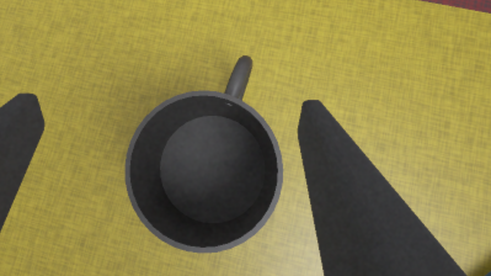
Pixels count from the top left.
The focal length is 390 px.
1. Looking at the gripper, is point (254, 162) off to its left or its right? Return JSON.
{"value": "right"}
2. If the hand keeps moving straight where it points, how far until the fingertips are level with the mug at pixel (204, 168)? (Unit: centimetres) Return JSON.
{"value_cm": 14.5}
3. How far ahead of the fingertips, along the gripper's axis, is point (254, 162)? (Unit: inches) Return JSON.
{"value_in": 5.8}
